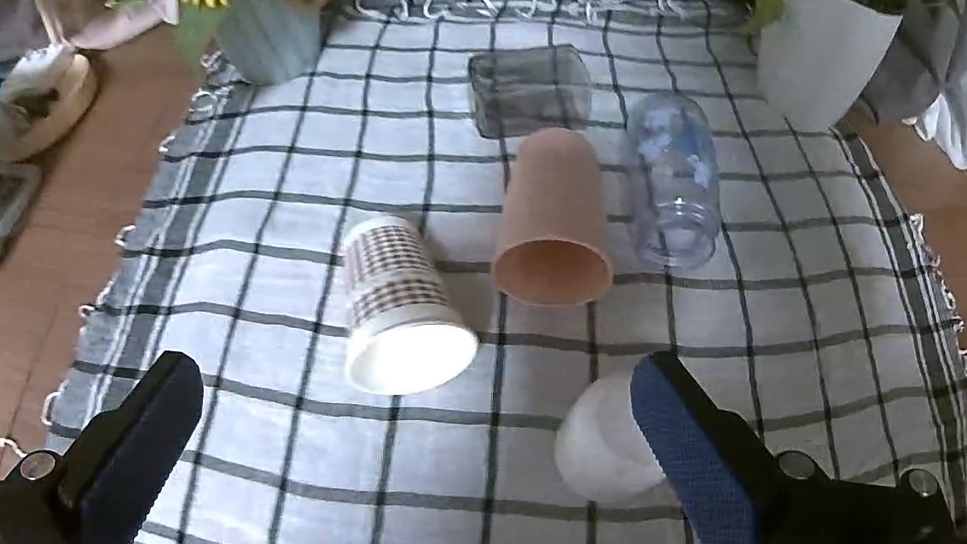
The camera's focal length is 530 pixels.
1. need width of the tan cup located at column 529, row 260
Give it in cm. Just the number.
6.3
2. Please tell me the depth of the white cup located at column 604, row 460 as seen from the camera. Give it in cm. Just the number.
21.7
3. What's the physical length of the tan cup located at column 529, row 260 (cm)? Just the number.
12.1
4. Depth-wise, the checked cloth or the white potted plant located at column 831, row 6: which comes first?
checked cloth
5. What depth would a depth sensor at the camera report for the tan cup located at column 529, row 260 (cm)? Just the number.
33.5
